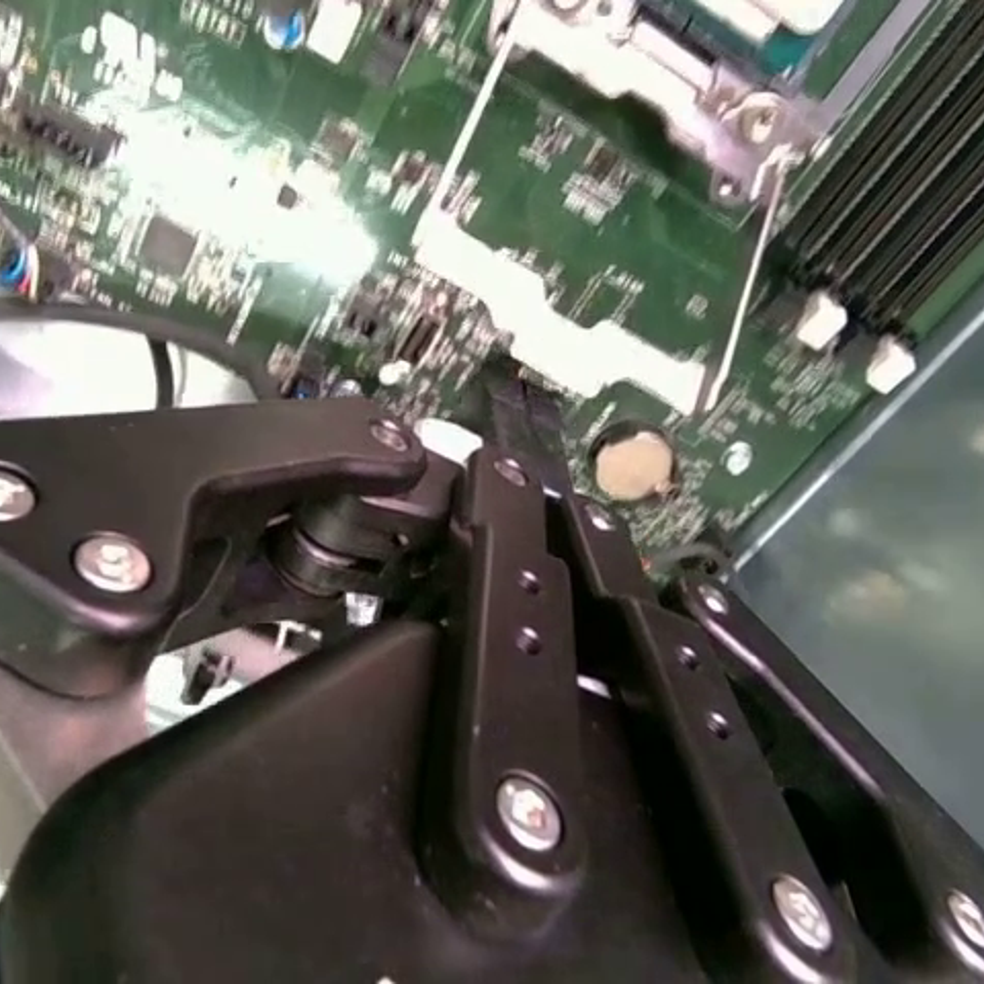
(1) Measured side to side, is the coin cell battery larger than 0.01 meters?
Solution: yes
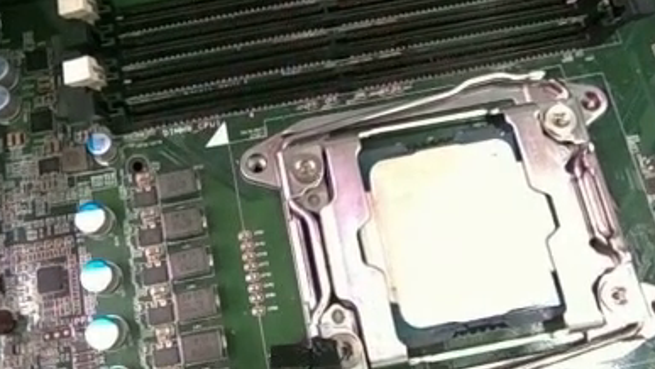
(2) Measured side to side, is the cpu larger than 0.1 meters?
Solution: no
